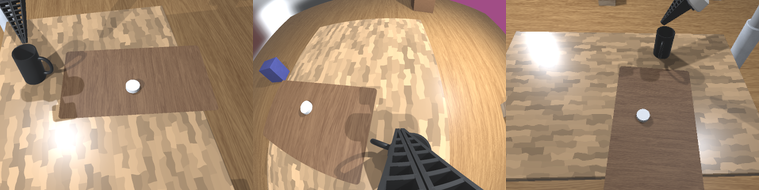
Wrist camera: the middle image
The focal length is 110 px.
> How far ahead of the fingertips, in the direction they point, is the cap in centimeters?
Still 17.4 cm.
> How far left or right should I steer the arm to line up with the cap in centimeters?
Roughly 23.8 cm to the left.
